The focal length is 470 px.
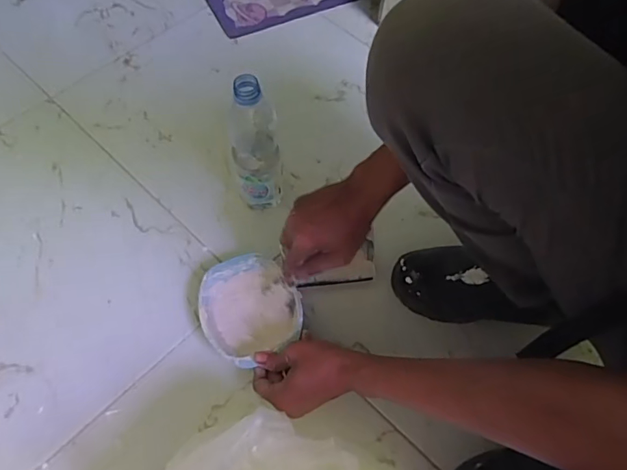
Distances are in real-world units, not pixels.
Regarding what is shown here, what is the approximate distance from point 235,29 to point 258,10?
73 millimetres

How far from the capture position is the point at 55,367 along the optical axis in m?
0.600

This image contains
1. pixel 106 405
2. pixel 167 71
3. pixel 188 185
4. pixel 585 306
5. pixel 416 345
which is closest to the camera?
pixel 585 306

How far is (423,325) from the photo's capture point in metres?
0.658

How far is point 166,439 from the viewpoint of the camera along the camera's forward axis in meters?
0.572

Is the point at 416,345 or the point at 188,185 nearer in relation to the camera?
the point at 416,345

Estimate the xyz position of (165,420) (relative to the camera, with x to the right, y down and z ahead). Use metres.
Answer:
(-0.182, 0.228, 0.582)

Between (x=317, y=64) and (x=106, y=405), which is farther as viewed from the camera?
(x=317, y=64)

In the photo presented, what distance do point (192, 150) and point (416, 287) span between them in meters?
0.416

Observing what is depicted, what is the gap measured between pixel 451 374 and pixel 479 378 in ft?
0.090

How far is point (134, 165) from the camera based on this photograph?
75.4 centimetres

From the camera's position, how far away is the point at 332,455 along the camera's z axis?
464mm

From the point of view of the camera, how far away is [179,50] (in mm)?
874

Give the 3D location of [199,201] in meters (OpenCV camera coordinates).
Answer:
(-0.175, -0.051, 0.728)

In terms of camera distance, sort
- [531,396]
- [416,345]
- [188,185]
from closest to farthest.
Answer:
[531,396] → [416,345] → [188,185]

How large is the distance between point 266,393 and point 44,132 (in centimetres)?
57.1

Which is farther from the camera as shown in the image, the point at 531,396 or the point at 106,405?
the point at 106,405

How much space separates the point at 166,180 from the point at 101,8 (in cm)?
43.4

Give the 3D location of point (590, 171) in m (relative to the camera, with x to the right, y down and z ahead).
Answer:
(0.185, -0.042, 0.317)

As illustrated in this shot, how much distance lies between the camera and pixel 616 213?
344mm

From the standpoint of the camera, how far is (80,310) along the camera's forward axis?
0.640 metres

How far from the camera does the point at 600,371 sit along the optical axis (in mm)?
371
